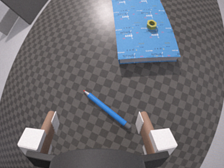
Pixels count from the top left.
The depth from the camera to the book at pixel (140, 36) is 22.4cm.
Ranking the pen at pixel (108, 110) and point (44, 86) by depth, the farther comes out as point (44, 86).
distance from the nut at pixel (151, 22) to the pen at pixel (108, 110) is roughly 20.0cm
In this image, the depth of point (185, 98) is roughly 21.1cm.
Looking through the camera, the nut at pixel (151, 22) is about 22.3cm away.
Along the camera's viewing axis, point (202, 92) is 20.8cm out.
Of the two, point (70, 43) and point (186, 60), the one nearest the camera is point (186, 60).
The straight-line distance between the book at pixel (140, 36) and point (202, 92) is 17.9cm.
